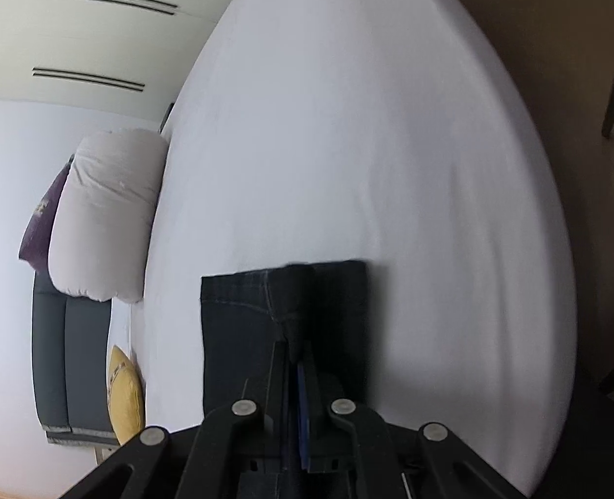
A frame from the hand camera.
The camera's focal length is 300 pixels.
Is the gap between the camera and the surface at (x=152, y=198) smaller than 50 cm? Answer yes or no.
Answer:
No
how far away is the surface at (x=133, y=198) from the surface at (x=179, y=39)
Answer:
Approx. 162.8 cm
What depth would a depth sensor at the camera report for the surface at (x=329, y=398)?
Answer:
Approx. 8.6 cm
In this photo, does the surface at (x=186, y=455) lie less than 11 cm from the point the shot was taken from? Answer yes or no.
Answer:
Yes
I want to know how far the surface at (x=133, y=198) is from the camera.
Answer:
Approx. 92.7 cm
Tell me the depth offset from the surface at (x=176, y=443) to the surface at (x=57, y=140).
Answer:
Approx. 169.5 cm
